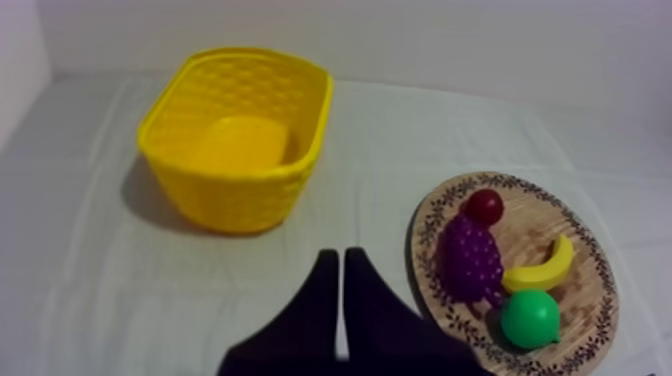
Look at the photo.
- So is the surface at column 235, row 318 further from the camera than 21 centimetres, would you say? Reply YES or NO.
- YES
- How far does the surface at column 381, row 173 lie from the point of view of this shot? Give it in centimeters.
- 53.8 centimetres
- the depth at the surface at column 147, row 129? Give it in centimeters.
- 35.7 centimetres
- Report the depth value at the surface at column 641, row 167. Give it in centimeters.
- 69.3 centimetres
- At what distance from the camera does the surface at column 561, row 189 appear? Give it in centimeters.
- 58.8 centimetres
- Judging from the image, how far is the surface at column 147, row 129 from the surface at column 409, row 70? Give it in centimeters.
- 48.9 centimetres
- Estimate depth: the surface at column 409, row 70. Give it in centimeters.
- 68.3 centimetres
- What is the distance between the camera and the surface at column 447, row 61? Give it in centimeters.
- 67.5 centimetres
